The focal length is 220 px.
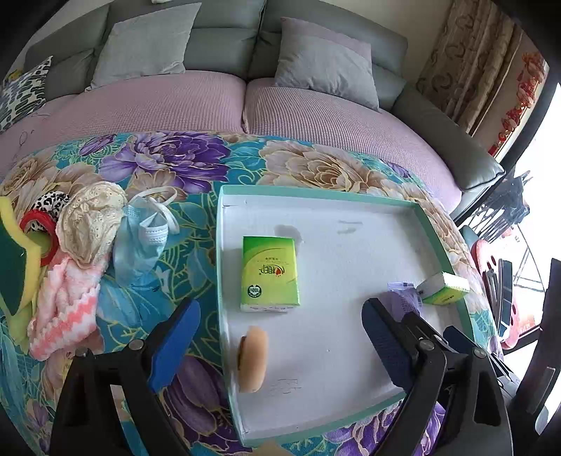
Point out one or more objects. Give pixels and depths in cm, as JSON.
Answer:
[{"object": "tray", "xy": [317, 192], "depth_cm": 23.4}, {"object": "powder puff", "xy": [251, 357], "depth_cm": 11.5}]

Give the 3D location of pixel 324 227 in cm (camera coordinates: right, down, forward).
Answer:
(5.2, -1.6, 24.2)

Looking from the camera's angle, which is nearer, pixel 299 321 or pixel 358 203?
pixel 299 321

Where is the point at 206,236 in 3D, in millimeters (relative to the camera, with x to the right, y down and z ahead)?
(-72, -5, 204)

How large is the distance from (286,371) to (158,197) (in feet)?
0.72

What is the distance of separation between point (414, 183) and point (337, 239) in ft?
0.92

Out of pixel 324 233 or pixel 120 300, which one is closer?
pixel 120 300

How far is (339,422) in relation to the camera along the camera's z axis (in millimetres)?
117

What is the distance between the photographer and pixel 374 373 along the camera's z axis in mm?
161

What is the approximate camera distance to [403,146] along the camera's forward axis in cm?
50.2

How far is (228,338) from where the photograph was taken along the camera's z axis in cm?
15.5

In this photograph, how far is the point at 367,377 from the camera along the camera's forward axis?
0.16 metres

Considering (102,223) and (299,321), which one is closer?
(102,223)

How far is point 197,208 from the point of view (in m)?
0.22

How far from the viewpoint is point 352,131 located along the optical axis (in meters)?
0.45

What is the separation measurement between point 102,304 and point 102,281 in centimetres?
2.2

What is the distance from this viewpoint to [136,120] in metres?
0.30

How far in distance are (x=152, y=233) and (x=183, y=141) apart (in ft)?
0.67
